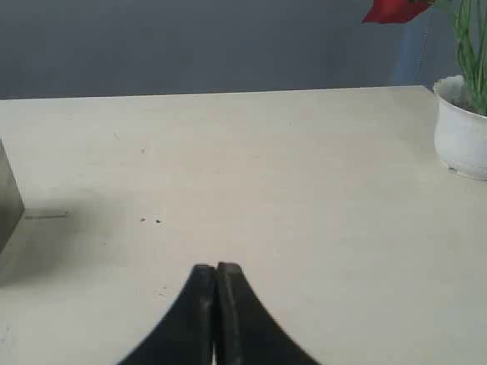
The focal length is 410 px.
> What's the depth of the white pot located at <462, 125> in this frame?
Around 0.443 metres.
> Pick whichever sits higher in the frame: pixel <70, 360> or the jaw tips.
The jaw tips.
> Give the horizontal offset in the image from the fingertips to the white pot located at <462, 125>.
0.264 metres right.
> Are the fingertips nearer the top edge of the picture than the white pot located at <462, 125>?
No.
